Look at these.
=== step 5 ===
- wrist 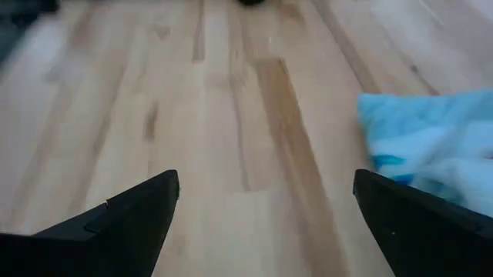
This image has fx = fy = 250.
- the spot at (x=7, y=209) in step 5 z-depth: 189 mm.
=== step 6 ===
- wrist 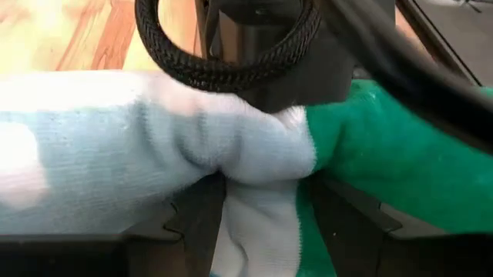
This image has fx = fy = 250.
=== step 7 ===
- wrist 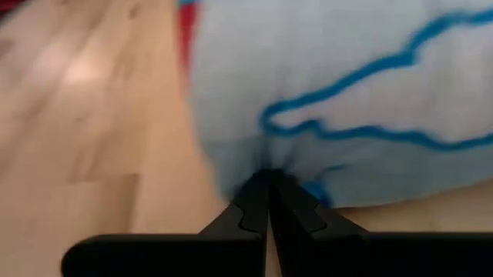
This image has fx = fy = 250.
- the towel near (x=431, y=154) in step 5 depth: 199 mm.
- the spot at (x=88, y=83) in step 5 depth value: 275 mm.
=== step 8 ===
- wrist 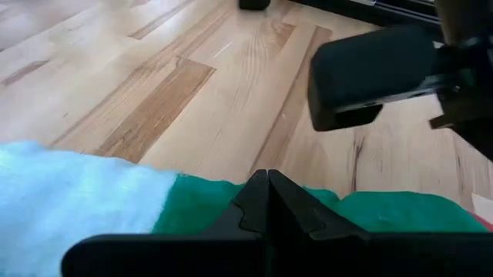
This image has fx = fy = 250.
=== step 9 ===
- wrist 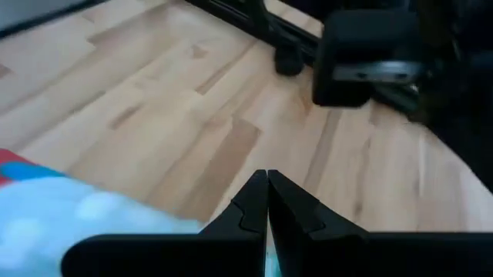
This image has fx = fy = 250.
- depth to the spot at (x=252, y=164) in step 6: 90 mm.
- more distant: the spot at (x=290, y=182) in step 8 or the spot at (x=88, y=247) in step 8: The spot at (x=290, y=182) in step 8.
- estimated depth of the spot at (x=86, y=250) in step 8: 34 mm.
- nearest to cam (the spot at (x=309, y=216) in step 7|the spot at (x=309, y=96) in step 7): The spot at (x=309, y=216) in step 7.
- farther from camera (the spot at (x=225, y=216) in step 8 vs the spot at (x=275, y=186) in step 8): The spot at (x=275, y=186) in step 8.
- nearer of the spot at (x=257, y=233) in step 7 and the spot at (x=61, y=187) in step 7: The spot at (x=257, y=233) in step 7.
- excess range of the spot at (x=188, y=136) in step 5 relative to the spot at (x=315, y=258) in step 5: 58 mm.
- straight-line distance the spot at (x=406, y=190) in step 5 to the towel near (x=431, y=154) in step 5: 149 mm.
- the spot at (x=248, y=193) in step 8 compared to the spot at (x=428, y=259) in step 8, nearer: The spot at (x=428, y=259) in step 8.
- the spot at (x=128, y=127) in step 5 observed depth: 241 mm.
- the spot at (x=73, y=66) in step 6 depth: 249 mm.
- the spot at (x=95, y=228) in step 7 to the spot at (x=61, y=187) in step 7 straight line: 41 mm.
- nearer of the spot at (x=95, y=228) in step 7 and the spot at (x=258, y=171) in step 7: The spot at (x=258, y=171) in step 7.
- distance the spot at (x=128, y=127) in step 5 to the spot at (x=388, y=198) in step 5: 229 mm.
